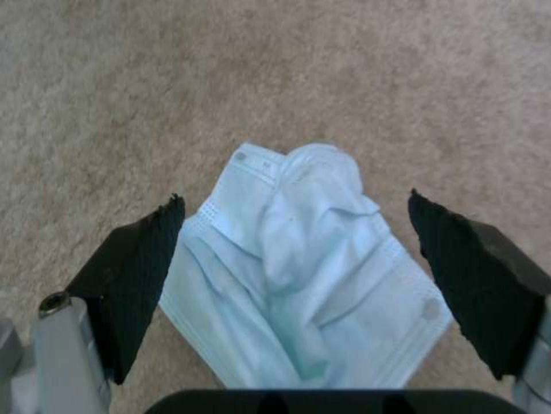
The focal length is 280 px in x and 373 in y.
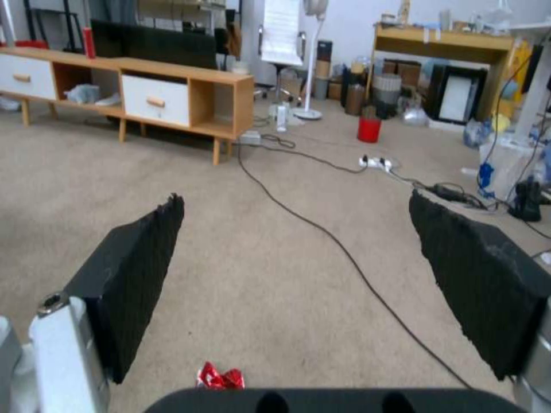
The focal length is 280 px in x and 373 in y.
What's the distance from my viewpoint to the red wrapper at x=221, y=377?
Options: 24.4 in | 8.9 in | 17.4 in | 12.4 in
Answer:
24.4 in
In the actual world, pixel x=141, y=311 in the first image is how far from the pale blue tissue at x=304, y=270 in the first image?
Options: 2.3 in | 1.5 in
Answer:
2.3 in
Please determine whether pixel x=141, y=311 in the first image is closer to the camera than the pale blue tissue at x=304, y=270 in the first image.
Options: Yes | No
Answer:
Yes
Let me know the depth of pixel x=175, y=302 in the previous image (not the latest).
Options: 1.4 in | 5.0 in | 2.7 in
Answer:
5.0 in
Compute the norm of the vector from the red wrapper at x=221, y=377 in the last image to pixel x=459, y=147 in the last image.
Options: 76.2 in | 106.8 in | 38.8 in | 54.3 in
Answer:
106.8 in
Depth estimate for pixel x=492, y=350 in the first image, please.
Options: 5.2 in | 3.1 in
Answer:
3.1 in
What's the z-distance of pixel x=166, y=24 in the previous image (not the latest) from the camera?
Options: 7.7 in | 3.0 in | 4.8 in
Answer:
7.7 in
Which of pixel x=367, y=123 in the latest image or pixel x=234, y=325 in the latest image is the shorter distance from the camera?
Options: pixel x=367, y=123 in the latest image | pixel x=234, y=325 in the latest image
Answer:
pixel x=234, y=325 in the latest image
